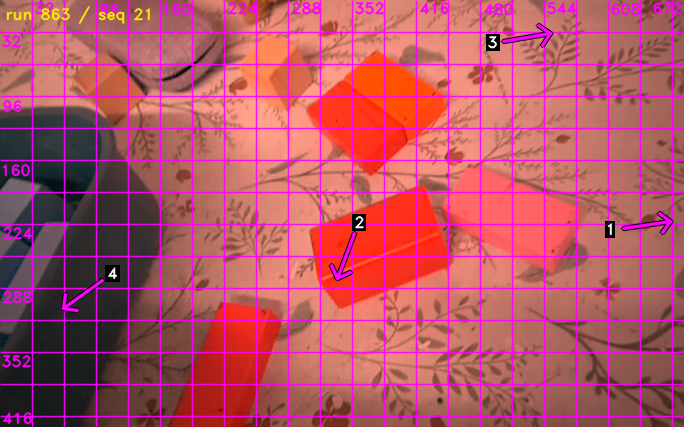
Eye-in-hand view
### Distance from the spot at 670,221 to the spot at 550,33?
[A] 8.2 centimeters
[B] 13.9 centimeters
B

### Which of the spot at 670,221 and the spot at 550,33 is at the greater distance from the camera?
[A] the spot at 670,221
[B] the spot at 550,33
B

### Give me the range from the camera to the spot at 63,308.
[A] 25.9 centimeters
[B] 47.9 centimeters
A

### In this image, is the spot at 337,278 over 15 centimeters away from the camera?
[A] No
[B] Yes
B

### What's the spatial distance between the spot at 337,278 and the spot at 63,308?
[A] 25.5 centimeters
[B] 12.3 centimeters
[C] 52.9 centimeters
B

